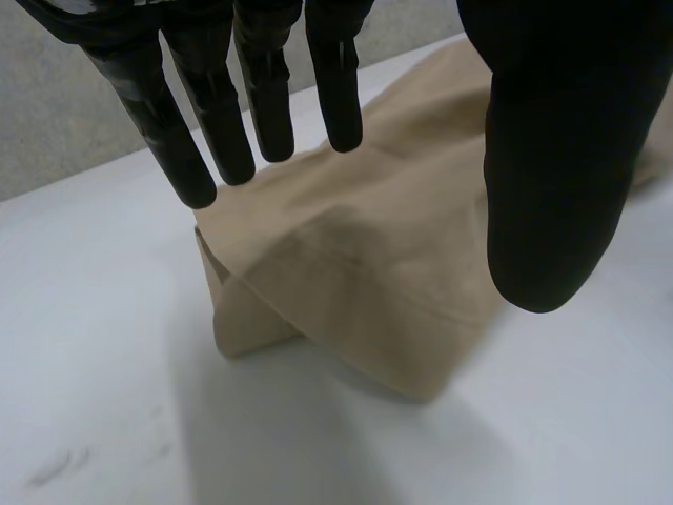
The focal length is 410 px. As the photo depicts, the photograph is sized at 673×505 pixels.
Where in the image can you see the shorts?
(369,253)

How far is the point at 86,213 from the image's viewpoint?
0.470m

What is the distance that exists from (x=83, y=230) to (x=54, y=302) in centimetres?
13.7

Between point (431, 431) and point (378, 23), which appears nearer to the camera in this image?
point (431, 431)

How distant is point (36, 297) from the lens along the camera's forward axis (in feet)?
1.073

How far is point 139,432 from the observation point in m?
0.186

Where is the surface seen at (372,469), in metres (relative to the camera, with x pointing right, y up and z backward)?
(0.013, -0.077, -0.147)

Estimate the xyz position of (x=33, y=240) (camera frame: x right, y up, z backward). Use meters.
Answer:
(-0.327, 0.017, -0.440)

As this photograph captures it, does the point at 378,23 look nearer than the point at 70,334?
No

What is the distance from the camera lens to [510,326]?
0.187 m

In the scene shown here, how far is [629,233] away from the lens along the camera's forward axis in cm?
21.8

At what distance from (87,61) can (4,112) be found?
132mm

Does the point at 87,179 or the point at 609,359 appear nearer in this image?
the point at 609,359

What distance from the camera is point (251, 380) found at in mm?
196

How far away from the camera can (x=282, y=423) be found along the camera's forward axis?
17.2cm

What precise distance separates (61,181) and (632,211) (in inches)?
27.84

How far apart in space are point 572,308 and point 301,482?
139 mm

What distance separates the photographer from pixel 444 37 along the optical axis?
0.816 meters
